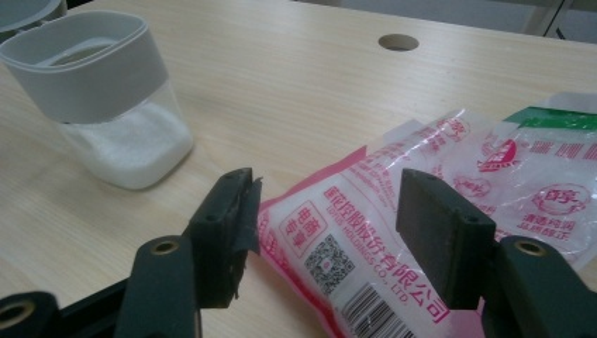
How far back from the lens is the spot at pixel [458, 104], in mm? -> 290 mm
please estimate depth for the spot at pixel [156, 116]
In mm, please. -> 215 mm
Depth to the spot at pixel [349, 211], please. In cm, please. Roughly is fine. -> 15 cm
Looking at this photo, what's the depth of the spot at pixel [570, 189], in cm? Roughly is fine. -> 13 cm
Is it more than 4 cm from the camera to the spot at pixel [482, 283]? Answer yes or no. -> Yes
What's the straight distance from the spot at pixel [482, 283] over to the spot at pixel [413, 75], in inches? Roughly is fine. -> 12 in
